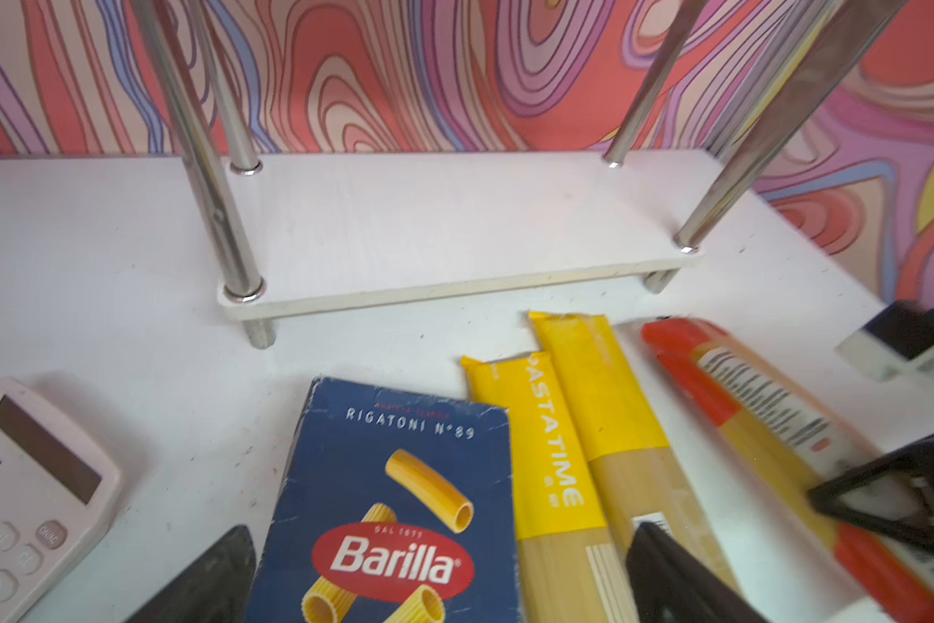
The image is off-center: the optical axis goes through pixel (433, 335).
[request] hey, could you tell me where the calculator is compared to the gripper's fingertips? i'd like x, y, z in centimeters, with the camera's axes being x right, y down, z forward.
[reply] (-26.5, 4.9, 13.7)
